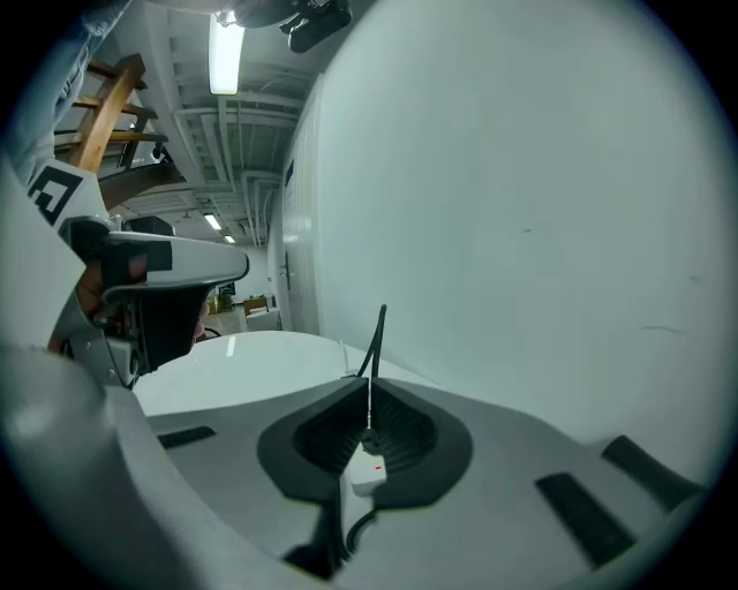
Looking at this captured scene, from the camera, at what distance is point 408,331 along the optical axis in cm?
32.6

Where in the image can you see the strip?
(366, 471)

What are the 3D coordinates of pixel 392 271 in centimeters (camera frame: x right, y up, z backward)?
(4.4, 4.4, -34.3)

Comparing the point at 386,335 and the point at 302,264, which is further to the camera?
the point at 302,264

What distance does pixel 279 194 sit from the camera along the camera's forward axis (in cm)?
160.4

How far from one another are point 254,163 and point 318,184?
5.697ft

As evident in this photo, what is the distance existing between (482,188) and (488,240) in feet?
0.221

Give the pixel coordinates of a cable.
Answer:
(376, 334)

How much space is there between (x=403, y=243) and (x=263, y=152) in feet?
6.908

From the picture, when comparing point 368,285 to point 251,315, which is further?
point 251,315

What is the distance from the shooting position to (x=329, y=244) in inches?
23.16

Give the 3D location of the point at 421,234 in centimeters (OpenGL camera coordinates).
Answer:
(8.3, 9.7, -27.2)

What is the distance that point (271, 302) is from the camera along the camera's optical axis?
3.514 metres

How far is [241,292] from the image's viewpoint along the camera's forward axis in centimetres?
396.7

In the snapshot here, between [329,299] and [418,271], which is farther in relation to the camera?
[329,299]

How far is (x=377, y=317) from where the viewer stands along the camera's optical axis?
1.331ft

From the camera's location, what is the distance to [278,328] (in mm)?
2925

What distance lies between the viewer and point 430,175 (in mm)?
235

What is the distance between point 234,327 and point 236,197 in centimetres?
266.2
